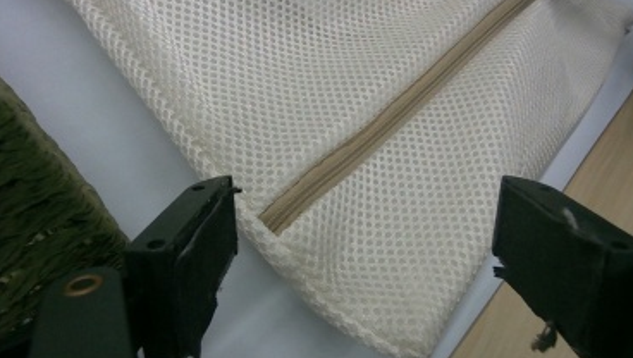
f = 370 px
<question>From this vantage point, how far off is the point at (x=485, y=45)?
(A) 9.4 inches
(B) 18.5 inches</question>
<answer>A</answer>
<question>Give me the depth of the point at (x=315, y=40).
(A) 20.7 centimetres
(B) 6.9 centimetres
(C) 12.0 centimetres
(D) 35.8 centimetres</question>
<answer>A</answer>
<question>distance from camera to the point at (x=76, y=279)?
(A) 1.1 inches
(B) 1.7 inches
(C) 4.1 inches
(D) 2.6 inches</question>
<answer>D</answer>
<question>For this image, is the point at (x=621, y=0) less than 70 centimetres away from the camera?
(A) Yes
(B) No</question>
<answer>A</answer>
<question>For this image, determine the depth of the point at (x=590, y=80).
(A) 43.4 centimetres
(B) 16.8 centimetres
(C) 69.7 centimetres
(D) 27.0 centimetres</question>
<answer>D</answer>
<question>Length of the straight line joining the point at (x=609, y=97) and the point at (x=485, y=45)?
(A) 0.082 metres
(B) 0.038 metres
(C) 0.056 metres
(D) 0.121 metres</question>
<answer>D</answer>
